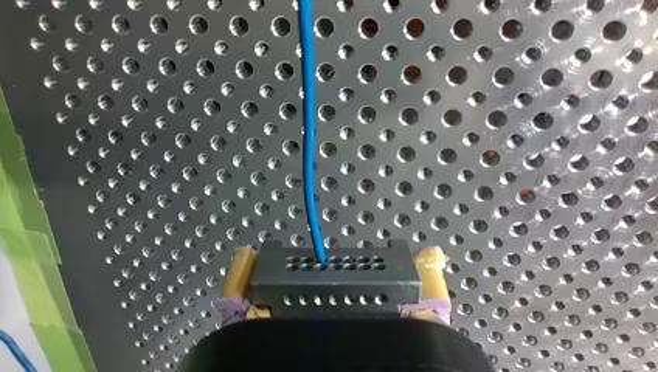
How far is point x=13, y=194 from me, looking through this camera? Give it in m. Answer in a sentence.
From the viewpoint of this photo, point x=13, y=194 is 0.297 m away.
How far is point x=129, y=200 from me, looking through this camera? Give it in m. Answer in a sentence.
From the viewpoint of this photo, point x=129, y=200 is 0.283 m away.
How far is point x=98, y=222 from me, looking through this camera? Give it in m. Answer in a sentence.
From the viewpoint of this photo, point x=98, y=222 is 0.296 m away.
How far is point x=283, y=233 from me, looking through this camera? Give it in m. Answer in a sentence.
From the viewpoint of this photo, point x=283, y=233 is 0.275 m away.
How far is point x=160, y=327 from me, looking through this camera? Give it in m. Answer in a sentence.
From the viewpoint of this photo, point x=160, y=327 is 0.343 m away.
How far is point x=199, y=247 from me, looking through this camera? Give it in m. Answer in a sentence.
From the viewpoint of this photo, point x=199, y=247 is 0.292 m away.
